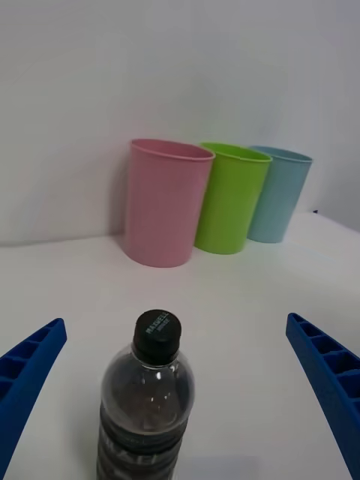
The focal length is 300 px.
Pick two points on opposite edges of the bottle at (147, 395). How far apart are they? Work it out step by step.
Real size ≈ 6.6 cm
Edge pixels: (100, 393), (193, 398)
Apparent size = √((193 - 100)² + (398 - 393)²) = 93 px
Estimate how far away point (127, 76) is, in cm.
54.7
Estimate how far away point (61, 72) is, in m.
0.49
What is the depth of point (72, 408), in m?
0.31
